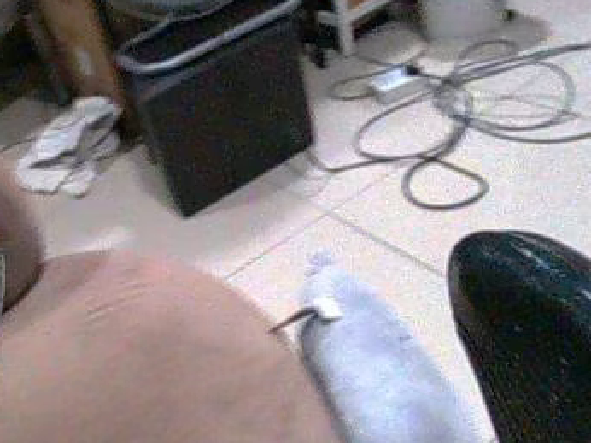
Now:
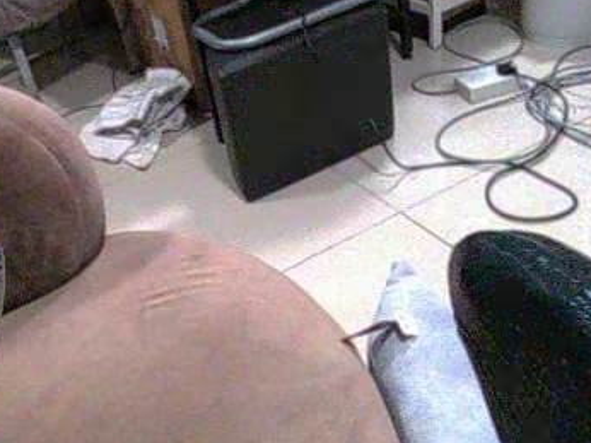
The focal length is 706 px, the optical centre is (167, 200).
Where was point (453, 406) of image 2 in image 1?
[375, 377]
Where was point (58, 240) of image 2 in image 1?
out of view
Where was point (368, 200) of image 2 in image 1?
[297, 204]
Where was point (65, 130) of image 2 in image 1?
[0, 166]
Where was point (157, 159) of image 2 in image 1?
[94, 186]
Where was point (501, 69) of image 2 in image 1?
[408, 70]
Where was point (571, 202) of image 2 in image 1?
[481, 187]
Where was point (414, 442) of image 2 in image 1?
[342, 413]
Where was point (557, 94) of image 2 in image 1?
[460, 90]
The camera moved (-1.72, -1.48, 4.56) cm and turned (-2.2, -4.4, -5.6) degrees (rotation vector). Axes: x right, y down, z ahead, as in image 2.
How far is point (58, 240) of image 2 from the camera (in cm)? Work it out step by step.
Same point in image 1: out of view, so can't triangulate
Depth by eye ≈ 81.9 cm
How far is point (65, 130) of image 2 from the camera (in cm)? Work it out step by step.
Same point in image 1: (0, 166)
Lens distortion: small
Corrected for the turn = (0, 166) rotated by (2.2, 4.4, 5.6) degrees = (61, 126)
Parallax in x = 61 − 65 = -4 px, too small to triangulate
Depth by eye ≈ 83.0 cm
